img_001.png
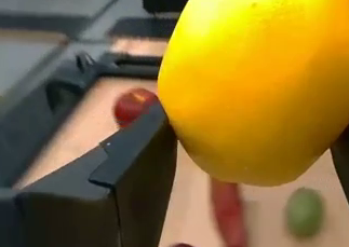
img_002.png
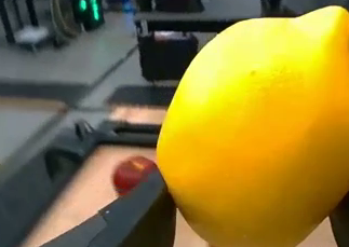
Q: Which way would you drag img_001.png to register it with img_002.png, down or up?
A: Down
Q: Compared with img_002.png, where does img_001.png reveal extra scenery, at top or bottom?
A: Bottom
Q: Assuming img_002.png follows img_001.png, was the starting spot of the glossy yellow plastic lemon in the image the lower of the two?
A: No
